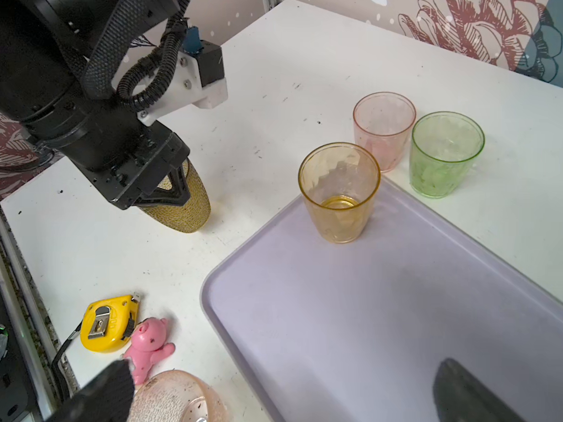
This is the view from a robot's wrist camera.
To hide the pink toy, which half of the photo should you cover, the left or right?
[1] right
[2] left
2
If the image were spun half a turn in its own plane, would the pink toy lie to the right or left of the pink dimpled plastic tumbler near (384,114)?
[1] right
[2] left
1
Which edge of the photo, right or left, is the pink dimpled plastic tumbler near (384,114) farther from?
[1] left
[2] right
1
